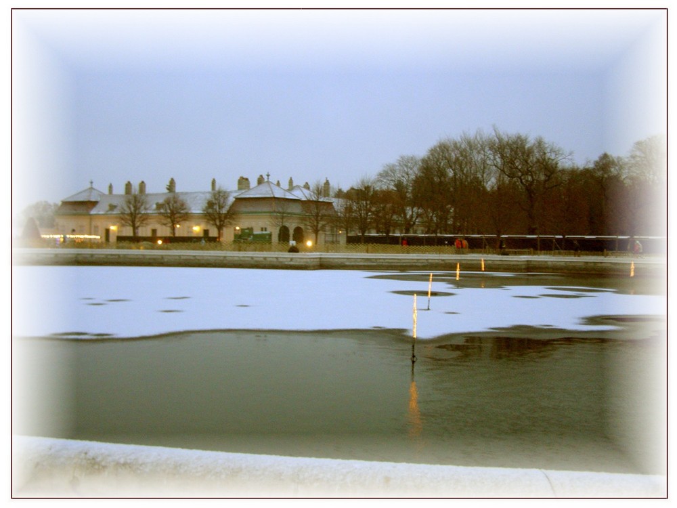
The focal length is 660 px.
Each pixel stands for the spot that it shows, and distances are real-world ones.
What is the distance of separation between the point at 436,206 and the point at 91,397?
52790mm

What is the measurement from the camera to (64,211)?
6950 centimetres

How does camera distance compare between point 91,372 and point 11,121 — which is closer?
point 11,121

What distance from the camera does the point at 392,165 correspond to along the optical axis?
68.4 m

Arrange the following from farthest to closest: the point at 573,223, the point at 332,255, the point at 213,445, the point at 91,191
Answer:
the point at 91,191 → the point at 573,223 → the point at 332,255 → the point at 213,445

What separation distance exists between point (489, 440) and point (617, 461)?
1.08 metres

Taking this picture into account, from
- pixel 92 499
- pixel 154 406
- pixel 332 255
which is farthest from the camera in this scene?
pixel 332 255

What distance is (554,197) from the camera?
5094cm

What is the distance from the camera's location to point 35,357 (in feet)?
31.0

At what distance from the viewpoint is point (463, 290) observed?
21.2 meters

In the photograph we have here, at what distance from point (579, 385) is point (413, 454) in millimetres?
3640

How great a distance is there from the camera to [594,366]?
939 cm

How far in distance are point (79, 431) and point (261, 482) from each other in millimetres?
2802

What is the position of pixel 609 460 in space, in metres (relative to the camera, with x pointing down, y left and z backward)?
(1.74, -2.28, -5.57)

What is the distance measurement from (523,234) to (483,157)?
9.19 meters

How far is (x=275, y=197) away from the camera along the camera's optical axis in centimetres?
6600

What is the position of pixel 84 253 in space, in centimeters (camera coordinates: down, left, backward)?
(-2, 1443, -3759)

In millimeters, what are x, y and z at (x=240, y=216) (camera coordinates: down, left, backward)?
(-3839, 9994, -67500)

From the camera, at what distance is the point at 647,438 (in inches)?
243

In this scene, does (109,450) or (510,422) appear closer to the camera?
(109,450)

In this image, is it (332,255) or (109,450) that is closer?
(109,450)

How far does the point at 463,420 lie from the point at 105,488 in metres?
3.71

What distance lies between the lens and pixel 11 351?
4.52 meters
